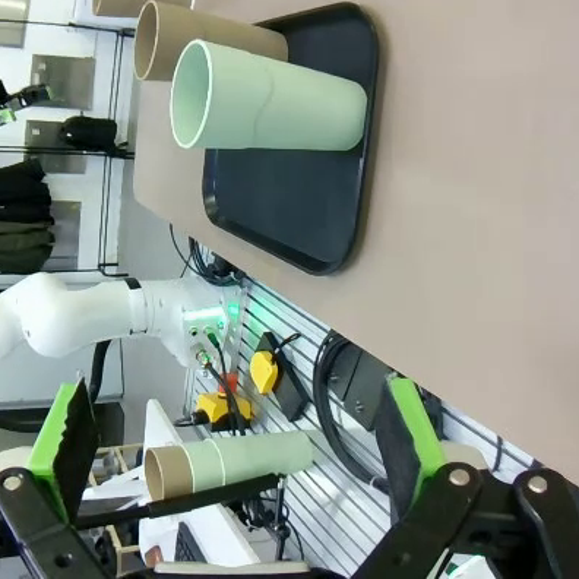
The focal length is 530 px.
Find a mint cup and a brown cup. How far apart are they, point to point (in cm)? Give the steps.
Mint cup: pixel (237, 100), depth ~ 38.2 cm
Brown cup: pixel (168, 27), depth ~ 49.0 cm
Difference across the image ~ 12.5 cm
Depth difference = 49.0 - 38.2 = 10.8 cm
Total distance = sqrt(difference across the image**2 + depth difference**2) = sqrt(12.5**2 + 10.8**2) = 16.5 cm
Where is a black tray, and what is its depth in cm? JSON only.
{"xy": [293, 202], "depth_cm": 56.5}
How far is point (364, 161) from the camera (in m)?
0.441
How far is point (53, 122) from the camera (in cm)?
404.5
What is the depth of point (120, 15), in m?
0.813
